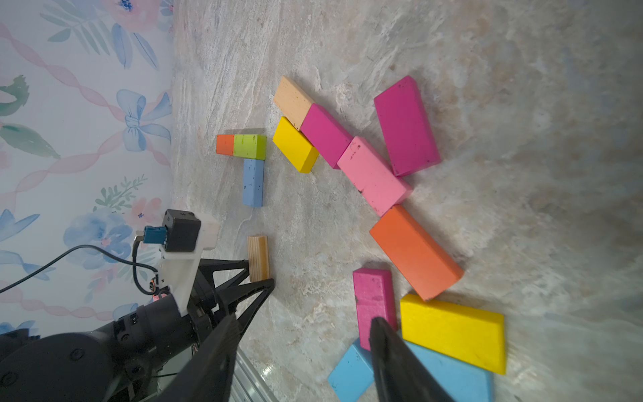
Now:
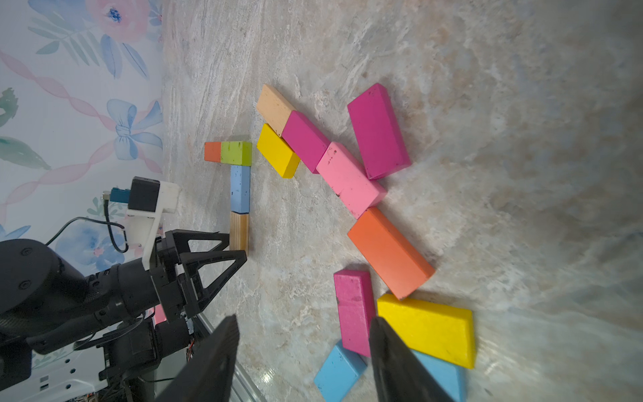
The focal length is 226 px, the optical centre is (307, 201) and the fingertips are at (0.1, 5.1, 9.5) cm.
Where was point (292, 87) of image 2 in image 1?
[312, 79]
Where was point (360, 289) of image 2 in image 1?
[382, 289]
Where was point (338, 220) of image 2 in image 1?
[358, 218]
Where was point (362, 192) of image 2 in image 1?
[387, 189]
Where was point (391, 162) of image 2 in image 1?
[421, 159]
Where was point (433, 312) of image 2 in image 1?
[462, 315]
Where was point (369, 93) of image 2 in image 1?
[399, 86]
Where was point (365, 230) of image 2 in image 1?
[388, 228]
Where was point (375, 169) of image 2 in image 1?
[402, 165]
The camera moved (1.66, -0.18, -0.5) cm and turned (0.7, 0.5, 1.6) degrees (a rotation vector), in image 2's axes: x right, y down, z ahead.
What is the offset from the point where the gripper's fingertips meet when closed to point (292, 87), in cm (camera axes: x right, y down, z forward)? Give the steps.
In image 1: (312, 79)
Lens distortion: small
With the camera's turn undone = (312, 79) rotated by (-0.7, -0.5, -1.6) degrees = (307, 82)
Shift in x = 307 - 292 = 15 px
Pixels from centre = 307 - 307 = 0 px
Depth = (focal length · move right - pixels from centre · move ahead) / shift = (226 · 1.66 - 0 · (-0.5)) / 15 = (375.16 - 0) / 15 = 375.16 / 15 = 25.0 cm
Right of the camera ≈ -1.6 cm
Down from the camera ≈ -11.8 cm
Offset = (right, down, depth) - fingertips = (-1.6, -11.8, 25.0) - (0.1, 5.1, 9.5) = (-1.7, -16.9, 15.5) cm
Between the fingers? no
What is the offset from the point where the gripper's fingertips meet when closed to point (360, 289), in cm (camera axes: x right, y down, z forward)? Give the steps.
In image 1: (382, 289)
Lens distortion: small
With the camera's turn undone = (382, 289) rotated by (-0.7, -0.5, -1.6) degrees = (383, 290)
Shift in x = 383 - 360 = 23 px
Pixels from centre = 383 - 307 = 76 px
Depth = (focal length · move right - pixels from centre · move ahead) / shift = (226 · 1.66 - 76 · (-0.5)) / 23 = (375.16 - (-38)) / 23 = 413.16 / 23 = 18.0 cm
Right of the camera ≈ 4.3 cm
Down from the camera ≈ 6.6 cm
Offset = (right, down, depth) - fingertips = (4.3, 6.6, 18.0) - (0.1, 5.1, 9.5) = (4.2, 1.5, 8.5) cm
Between the fingers? no
